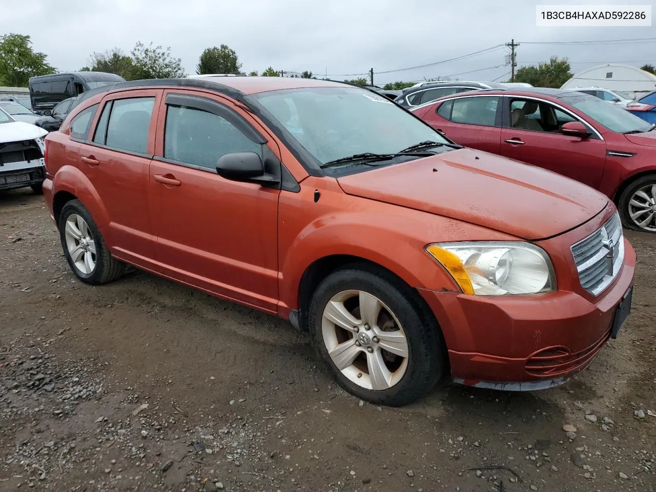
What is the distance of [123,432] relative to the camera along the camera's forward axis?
2598 mm

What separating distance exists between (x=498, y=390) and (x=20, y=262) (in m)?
4.80

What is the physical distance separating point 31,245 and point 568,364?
18.8 feet

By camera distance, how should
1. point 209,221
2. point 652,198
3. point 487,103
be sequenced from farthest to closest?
point 487,103 → point 652,198 → point 209,221

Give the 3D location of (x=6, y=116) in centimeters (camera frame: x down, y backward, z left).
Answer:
(-231, -895, 570)

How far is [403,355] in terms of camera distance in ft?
8.29

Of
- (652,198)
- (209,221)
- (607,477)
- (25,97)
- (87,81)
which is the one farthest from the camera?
(25,97)

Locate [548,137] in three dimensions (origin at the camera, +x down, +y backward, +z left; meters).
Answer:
(-1.30, -6.02, -2.63)

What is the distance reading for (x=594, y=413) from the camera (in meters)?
2.65

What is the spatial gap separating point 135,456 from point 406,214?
5.77ft

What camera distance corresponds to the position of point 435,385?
2.89m

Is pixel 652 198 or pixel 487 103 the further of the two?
pixel 487 103

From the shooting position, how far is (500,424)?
8.53ft

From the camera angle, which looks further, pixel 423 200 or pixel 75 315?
pixel 75 315

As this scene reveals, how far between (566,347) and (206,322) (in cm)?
252

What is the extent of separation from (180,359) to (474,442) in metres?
1.90

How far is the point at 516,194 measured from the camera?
261 centimetres

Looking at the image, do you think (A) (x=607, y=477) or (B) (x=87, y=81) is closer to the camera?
(A) (x=607, y=477)

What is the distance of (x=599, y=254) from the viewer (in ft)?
8.24

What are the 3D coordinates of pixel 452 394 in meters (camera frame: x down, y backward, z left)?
(0.84, -2.84, -0.70)

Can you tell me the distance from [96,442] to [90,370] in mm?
751

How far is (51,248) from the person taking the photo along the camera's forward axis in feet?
18.6

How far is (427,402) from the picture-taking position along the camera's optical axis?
278cm
